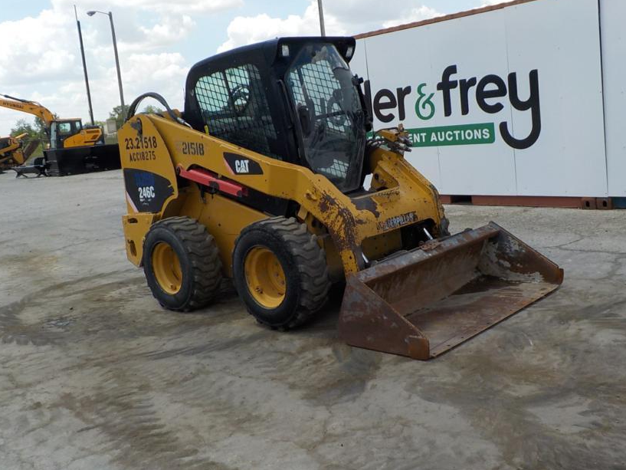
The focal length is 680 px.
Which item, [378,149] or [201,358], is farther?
[378,149]

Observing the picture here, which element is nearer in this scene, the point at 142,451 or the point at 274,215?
the point at 142,451

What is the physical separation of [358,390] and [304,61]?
9.19ft

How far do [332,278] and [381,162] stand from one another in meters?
1.22

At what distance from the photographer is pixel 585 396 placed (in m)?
3.71

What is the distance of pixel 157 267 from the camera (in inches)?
248

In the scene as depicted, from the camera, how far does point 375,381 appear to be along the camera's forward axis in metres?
4.19

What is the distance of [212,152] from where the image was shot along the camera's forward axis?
18.7ft

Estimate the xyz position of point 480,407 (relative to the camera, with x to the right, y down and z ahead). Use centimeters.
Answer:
(91, 94, 370)

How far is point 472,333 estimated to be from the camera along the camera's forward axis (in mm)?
4685

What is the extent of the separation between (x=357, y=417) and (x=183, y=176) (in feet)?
9.97

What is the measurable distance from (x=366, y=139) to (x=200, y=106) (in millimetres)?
1519

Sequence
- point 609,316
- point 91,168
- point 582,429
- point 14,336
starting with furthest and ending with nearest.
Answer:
point 91,168 > point 14,336 > point 609,316 > point 582,429

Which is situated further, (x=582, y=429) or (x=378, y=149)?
(x=378, y=149)

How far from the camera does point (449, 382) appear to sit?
406 cm

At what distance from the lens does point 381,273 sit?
15.5 ft

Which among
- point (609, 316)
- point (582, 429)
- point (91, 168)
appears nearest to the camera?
point (582, 429)

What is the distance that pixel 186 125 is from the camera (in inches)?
240

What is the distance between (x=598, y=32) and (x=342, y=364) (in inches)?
261

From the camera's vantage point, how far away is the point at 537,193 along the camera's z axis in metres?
9.92

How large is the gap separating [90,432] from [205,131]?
299 cm

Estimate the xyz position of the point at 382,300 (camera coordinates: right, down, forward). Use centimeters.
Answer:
(46, 43, 450)

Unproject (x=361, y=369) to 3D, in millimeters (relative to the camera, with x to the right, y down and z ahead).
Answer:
(311, 866, 4396)
